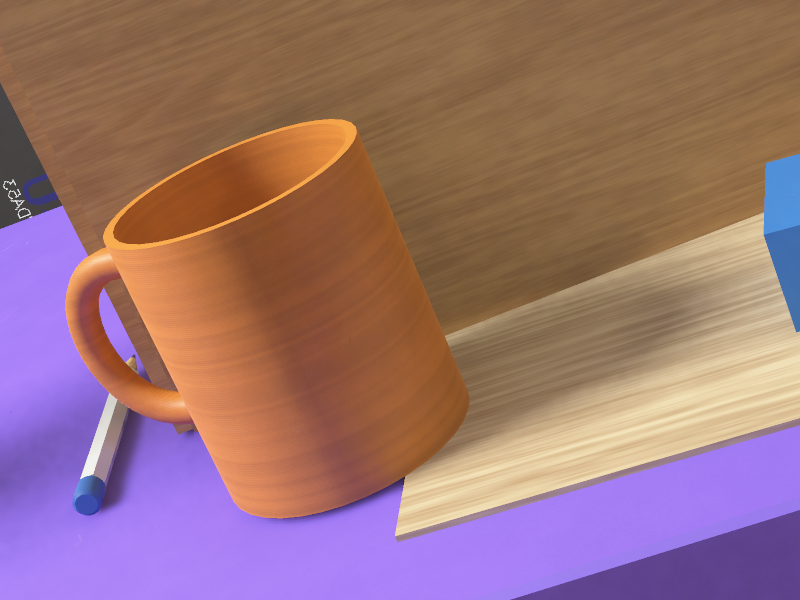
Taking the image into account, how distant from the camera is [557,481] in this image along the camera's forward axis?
41.8cm

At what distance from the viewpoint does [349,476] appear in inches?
17.64

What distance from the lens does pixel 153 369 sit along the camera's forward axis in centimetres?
53.2

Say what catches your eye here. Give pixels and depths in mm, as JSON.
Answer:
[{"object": "mug", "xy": [279, 321], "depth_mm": 430}]

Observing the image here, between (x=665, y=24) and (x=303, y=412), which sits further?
(x=665, y=24)

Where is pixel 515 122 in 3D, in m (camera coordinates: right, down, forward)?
(0.035, -0.054, 0.504)

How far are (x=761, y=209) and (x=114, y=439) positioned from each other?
0.224 m

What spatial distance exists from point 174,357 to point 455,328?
11.2 cm

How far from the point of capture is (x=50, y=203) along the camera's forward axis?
1.109 metres

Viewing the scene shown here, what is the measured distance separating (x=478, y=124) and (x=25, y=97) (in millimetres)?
138

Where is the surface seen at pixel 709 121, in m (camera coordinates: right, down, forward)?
(0.095, -0.055, 0.507)

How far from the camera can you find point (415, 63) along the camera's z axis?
1.626 feet

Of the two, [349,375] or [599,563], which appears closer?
[599,563]

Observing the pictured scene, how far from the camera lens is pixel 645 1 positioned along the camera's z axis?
1.615 ft

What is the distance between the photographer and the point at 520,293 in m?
0.524

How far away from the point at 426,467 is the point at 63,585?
0.375 feet

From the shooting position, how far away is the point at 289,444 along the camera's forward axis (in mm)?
445
